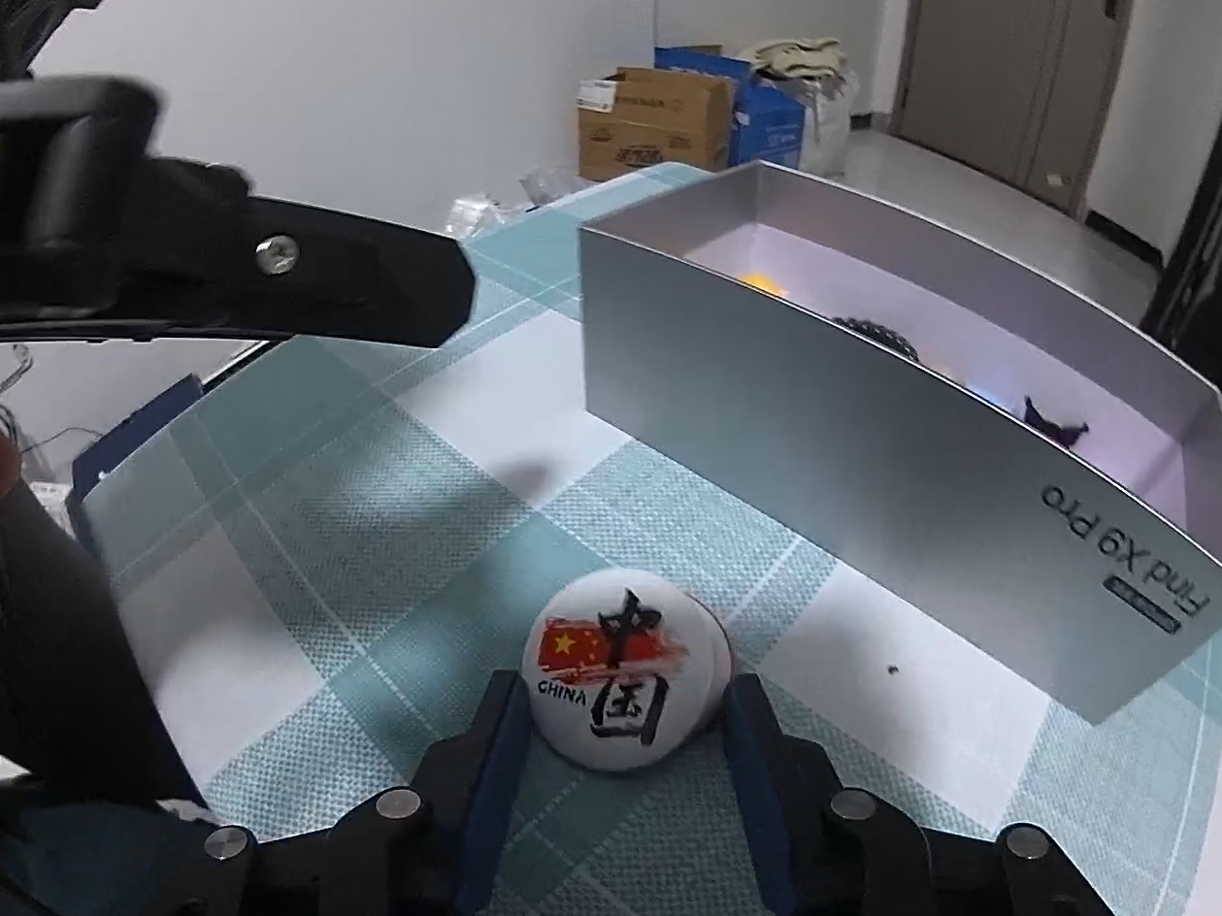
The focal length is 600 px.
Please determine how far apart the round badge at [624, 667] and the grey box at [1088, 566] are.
~10 cm
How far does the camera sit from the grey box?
It's roughly 10 cm from the lens.
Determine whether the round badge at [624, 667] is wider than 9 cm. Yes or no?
no
